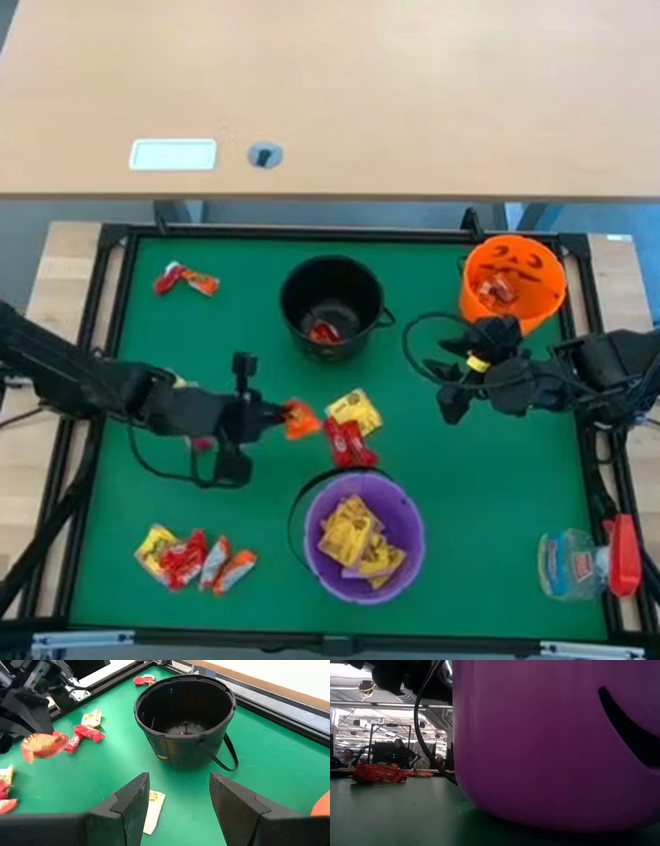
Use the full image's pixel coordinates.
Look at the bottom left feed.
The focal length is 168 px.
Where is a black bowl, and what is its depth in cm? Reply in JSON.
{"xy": [185, 719], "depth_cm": 41.8}
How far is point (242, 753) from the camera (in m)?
0.366
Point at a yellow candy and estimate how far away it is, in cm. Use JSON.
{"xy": [153, 807], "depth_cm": 31.8}
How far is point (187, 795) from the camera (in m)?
0.330
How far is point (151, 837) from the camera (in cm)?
29.5
